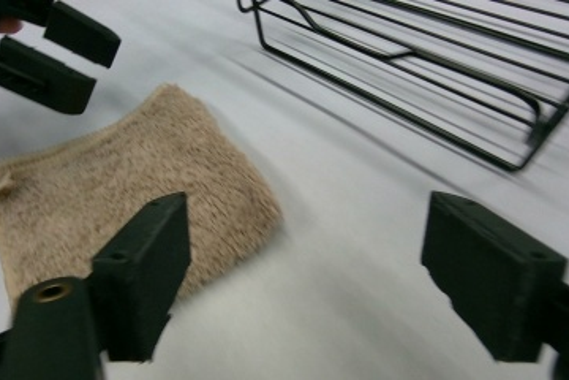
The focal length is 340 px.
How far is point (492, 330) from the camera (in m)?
0.073
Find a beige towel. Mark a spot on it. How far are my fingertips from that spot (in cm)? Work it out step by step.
Where the fingertips would meet: at (303, 209), depth ≈ 11.2 cm
Beige towel: at (70, 190), depth ≈ 18.8 cm
Ahead = object depth - fingertip depth = 18.8 - 11.2 = 7.6 cm
Right of the fingertips ≈ -12.2 cm
Down from the fingertips ≈ -0.6 cm
Total distance = sqrt(ahead^2 + right^2 + down^2) = sqrt(7.6^2 + (-12.2)^2 + (-0.6)^2) = 14.4 cm
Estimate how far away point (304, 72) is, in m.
0.248
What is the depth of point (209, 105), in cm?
24.0
